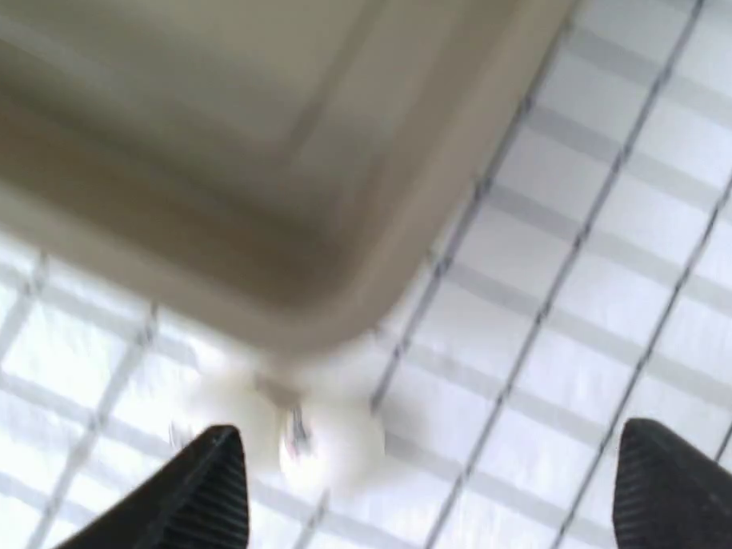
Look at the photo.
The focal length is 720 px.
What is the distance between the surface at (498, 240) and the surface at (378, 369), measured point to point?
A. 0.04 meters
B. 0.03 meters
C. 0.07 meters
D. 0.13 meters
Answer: C
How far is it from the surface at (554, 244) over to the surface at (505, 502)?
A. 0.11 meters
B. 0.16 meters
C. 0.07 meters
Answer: A
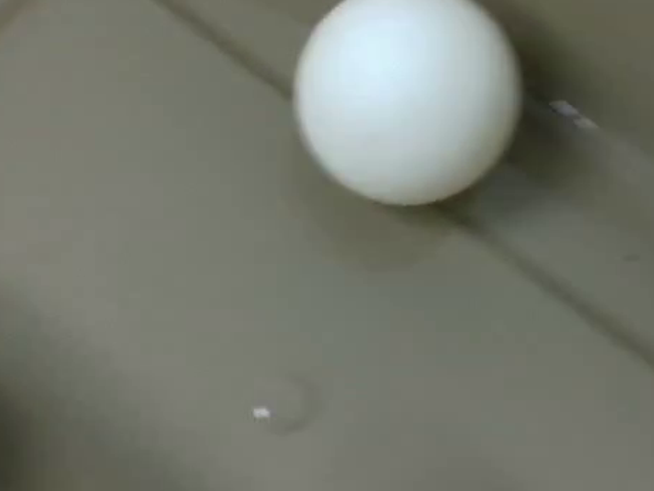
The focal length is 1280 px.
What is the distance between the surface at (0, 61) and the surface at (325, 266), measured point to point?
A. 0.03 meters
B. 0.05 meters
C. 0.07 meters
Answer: C
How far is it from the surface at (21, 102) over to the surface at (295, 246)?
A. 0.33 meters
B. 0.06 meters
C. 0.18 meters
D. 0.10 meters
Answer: B
